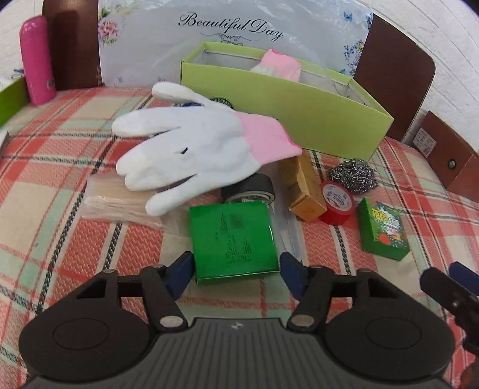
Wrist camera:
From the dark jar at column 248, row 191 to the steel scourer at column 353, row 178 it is 12.8 cm.
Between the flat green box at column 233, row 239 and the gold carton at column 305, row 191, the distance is 7.4 cm.
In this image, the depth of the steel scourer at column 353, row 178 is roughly 22.2 cm.
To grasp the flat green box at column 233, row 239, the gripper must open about 6.1 cm.
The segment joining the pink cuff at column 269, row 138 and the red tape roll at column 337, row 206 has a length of 9.5 cm.
